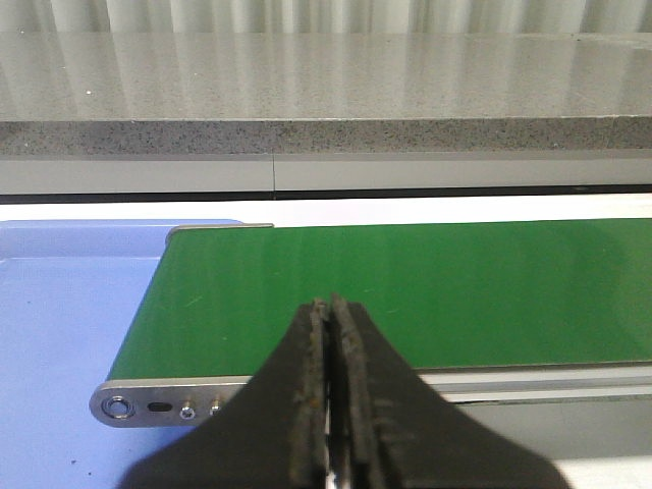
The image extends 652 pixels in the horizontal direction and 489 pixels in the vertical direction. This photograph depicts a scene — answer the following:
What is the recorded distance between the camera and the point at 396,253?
13.47 inches

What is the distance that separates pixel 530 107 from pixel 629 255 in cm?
27.1

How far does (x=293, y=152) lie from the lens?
0.541m

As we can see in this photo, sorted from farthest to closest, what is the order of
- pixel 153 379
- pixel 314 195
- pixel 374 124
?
pixel 314 195 > pixel 374 124 > pixel 153 379

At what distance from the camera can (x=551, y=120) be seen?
538 millimetres

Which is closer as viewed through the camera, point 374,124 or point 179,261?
point 179,261

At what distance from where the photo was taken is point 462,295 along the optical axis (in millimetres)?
301

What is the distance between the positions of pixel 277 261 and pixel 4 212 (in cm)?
37.0

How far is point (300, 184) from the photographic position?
0.564 metres

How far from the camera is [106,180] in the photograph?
548 mm

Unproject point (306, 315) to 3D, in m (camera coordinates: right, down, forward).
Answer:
(-0.005, 0.021, 0.112)

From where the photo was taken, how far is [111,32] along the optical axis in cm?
100.2

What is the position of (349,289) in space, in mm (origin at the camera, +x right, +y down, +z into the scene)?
(14, 42, 307)

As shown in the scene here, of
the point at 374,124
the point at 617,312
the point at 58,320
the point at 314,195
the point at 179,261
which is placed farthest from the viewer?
the point at 314,195

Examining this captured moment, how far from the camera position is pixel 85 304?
0.395 meters

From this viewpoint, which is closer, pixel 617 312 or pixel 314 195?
pixel 617 312

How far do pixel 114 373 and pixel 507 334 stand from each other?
20.4 cm

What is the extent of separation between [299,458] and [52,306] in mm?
395

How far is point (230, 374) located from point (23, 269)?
29.0 cm

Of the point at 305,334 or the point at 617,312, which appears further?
the point at 617,312

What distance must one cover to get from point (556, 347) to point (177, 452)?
247 mm

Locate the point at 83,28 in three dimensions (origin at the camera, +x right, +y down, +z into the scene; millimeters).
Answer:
(-486, -386, 1003)

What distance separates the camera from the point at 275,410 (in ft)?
0.238
